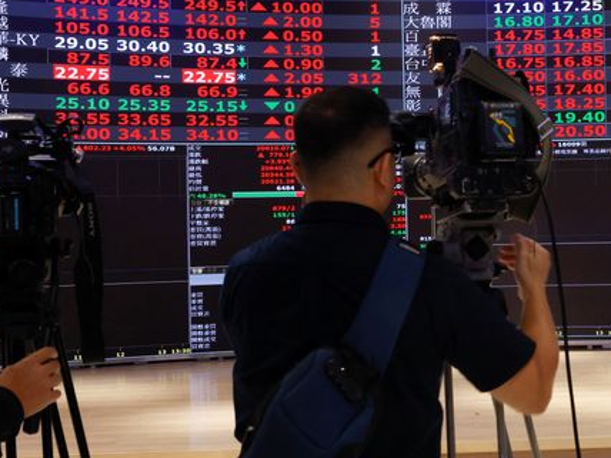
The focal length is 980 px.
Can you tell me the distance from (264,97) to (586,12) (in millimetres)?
2111

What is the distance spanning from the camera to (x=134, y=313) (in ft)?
19.5

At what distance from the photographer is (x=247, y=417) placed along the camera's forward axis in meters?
1.64

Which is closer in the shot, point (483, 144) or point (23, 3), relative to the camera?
point (483, 144)

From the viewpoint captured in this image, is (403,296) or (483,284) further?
(483,284)

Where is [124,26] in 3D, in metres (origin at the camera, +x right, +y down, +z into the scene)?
(-1.07, -1.21, 5.91)

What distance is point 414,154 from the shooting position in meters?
2.27

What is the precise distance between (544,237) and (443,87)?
173 inches

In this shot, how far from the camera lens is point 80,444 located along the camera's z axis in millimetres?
2335

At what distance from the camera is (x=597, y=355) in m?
6.09

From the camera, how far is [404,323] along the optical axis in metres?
1.54

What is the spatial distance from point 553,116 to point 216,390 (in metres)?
2.67

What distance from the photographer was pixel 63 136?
2339 millimetres

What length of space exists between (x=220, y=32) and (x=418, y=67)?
4.12ft

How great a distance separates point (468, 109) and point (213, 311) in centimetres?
423

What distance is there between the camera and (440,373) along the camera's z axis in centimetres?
164

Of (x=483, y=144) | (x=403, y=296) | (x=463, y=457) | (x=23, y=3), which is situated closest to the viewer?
(x=403, y=296)

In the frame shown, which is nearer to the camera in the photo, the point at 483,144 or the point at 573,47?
the point at 483,144

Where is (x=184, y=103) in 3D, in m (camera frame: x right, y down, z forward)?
(-0.73, -0.76, 5.99)

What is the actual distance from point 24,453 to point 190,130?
2.31m

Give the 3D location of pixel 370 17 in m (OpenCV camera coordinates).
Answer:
(0.41, -1.34, 6.12)

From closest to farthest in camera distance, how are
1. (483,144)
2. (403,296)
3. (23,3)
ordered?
1. (403,296)
2. (483,144)
3. (23,3)

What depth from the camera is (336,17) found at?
20.0 ft
